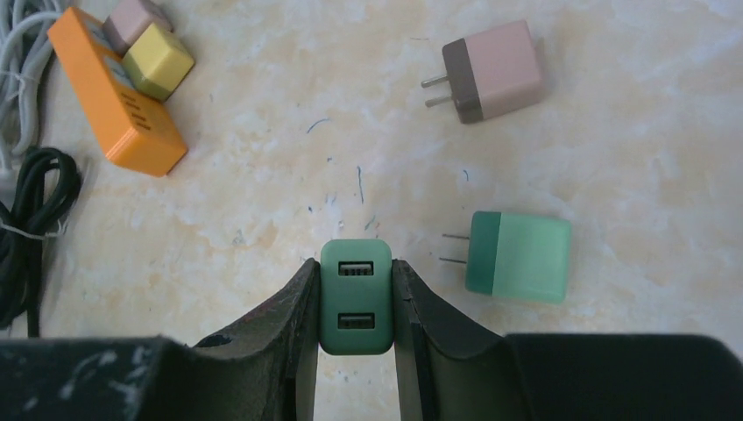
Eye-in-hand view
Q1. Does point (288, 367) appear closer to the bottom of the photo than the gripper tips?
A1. Yes.

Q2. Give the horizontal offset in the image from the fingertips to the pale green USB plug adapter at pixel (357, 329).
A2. Left: 0.1 cm.

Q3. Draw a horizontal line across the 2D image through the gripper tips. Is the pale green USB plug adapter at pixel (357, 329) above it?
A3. No.

